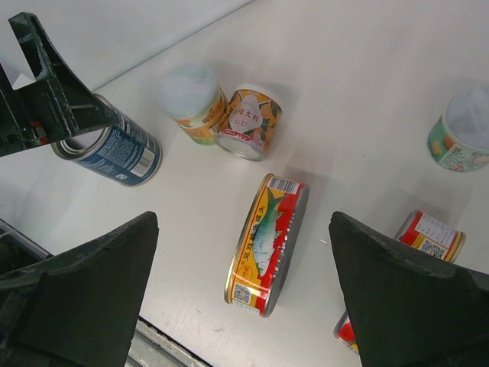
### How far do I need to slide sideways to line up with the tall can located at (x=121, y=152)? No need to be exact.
left by 147 millimetres

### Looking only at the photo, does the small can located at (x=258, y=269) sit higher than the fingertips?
no

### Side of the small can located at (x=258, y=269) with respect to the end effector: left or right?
right

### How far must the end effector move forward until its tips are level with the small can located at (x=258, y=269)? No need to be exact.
33 millimetres

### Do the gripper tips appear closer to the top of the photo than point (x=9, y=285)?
yes

